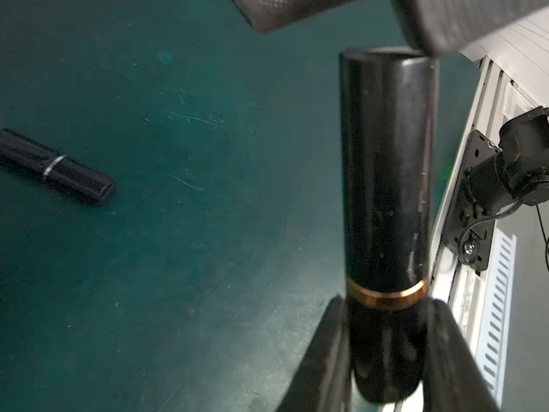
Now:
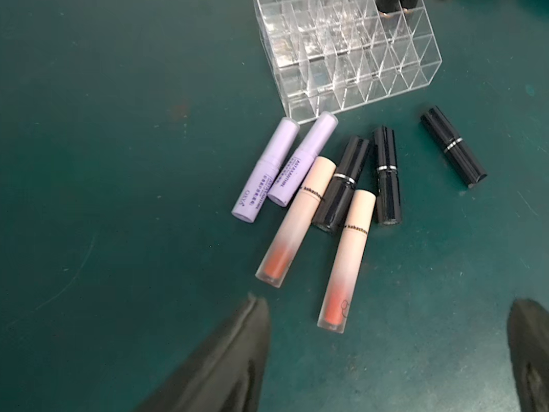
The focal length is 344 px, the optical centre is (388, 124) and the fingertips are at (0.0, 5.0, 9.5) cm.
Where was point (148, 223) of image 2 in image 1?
out of view
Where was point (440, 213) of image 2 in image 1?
[64, 255]
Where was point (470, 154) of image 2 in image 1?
[82, 169]
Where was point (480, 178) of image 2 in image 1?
[105, 190]
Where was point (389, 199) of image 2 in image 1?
out of view
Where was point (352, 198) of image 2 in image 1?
out of view
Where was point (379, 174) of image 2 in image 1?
out of view
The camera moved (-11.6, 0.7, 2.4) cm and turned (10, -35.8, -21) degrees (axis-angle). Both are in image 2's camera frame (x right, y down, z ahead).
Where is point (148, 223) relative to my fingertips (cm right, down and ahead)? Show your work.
Same point in image 1: out of view, so can't triangulate
Depth by eye: about 24.0 cm
Right of the camera: about -16.8 cm
Down from the camera: about 6.5 cm
From the fingertips = (right, down, depth) - fingertips = (-16.8, 6.5, 24.0) - (0.0, 5.0, 9.5) = (-16.8, 1.5, 14.5) cm
If I closed now, would that point be between the fingertips? no
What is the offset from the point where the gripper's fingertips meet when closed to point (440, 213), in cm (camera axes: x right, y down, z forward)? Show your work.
Same point in image 1: (64, 255)
Lens distortion: small
Corrected for the turn = (64, 255) rotated by (-10, 35.8, 21) degrees = (307, 215)
Shift in x = 307 - 440 = -133 px
Pixels from centre = 307 - 388 = -81 px
Depth = (focal length * move right - pixels from centre * move ahead) / shift = (344 * (-11.6) - (-81) * 2.4) / (-133) = (-3990.4 - (-194.4)) / (-133) = -3796 / (-133) = 28.5 cm
Right of the camera: about 4.3 cm
Down from the camera: about 7.0 cm
From the fingertips = (right, down, depth) - fingertips = (4.3, 7.0, 28.5) - (0.0, 5.0, 9.5) = (4.3, 2.0, 19.0) cm
If I closed now, would that point be between the fingertips? no
